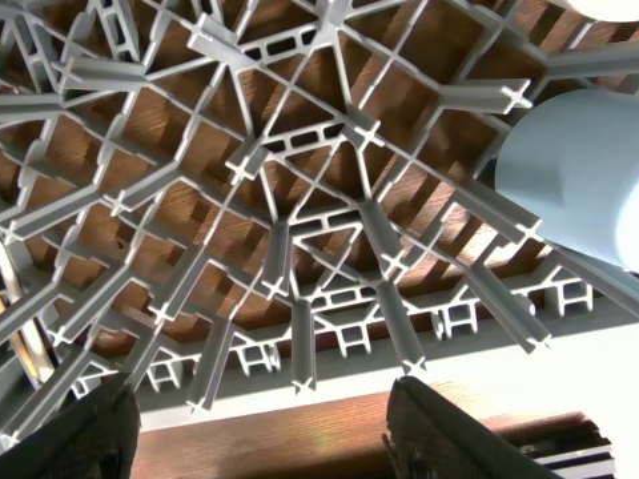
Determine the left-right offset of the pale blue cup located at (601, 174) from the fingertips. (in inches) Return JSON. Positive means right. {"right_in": 4.9}
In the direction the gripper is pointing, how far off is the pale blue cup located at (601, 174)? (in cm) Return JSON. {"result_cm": 8.4}
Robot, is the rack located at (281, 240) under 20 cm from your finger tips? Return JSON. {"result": true}
